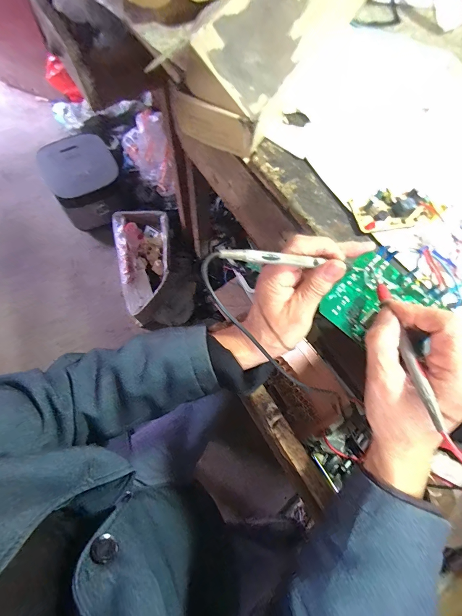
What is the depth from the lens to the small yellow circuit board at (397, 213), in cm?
35.4
